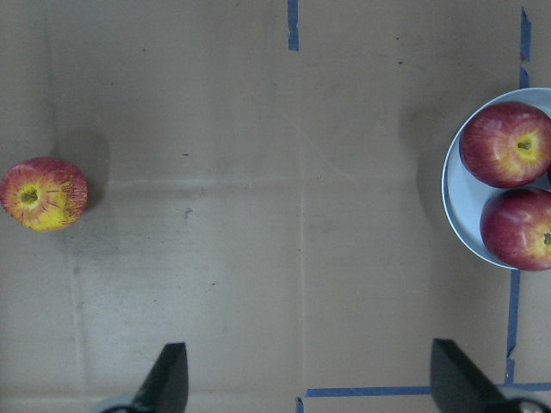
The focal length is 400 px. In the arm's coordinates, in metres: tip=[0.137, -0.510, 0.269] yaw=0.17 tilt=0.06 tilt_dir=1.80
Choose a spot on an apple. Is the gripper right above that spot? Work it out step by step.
Apple: at (43, 189)
Spot straight below the gripper: (290, 247)
Gap right in the image ≈ -0.222 m
Gap up in the image ≈ 0.067 m
Image right, in the arm's axes = (cos(yaw), sin(yaw)) = (cos(0.17), sin(0.17)) = (0.986, 0.169)
Image up, in the arm's axes = (-sin(yaw), cos(yaw)) = (-0.169, 0.986)
Move = gap right × image right + gap up × image up = -0.222 × (0.986, 0.169) + 0.067 × (-0.169, 0.986) = (-0.230, 0.029) m
Target = tip + move = (0.137, -0.510) + (-0.230, 0.029) = (-0.093, -0.481) m
Distance to move = √((-0.230)² + 0.029²) = 0.232 m
Lined up (within 0.02 m)? 0.232 ≥ 0.02, so no
